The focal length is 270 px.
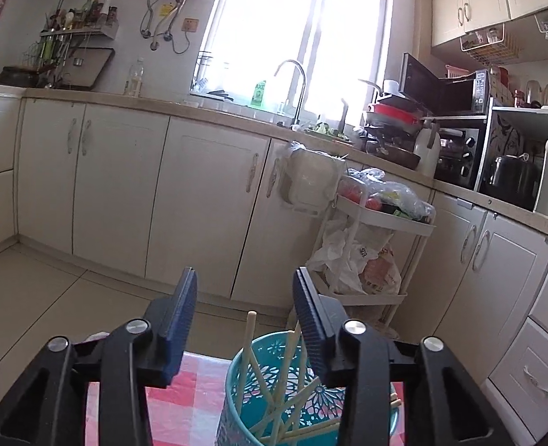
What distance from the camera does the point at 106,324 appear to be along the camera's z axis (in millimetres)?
812

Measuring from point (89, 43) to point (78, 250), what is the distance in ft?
4.018

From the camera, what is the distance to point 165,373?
0.065m

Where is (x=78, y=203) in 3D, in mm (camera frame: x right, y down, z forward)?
(-807, -71, 927)

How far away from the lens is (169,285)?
1.091 meters

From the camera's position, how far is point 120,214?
96.6 centimetres

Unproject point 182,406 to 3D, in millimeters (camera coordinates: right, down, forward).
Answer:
(-101, 222, 260)

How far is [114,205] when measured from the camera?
95.1cm

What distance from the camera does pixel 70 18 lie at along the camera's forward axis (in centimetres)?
91.2

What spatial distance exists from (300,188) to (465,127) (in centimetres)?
98.8

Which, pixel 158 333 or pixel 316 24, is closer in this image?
pixel 158 333

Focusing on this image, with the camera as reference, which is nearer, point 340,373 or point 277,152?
point 340,373

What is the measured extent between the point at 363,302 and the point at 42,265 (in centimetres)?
135.7

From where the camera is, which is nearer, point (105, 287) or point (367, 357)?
point (367, 357)

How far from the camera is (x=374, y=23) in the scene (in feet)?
4.659

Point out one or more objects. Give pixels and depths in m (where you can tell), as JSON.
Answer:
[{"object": "bright window", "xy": [298, 14]}, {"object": "white trolley", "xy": [378, 237], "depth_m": 0.830}, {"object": "pale tiled floor", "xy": [23, 285], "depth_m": 0.742}]

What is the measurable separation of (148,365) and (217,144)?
0.940m

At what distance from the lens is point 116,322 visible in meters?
0.845
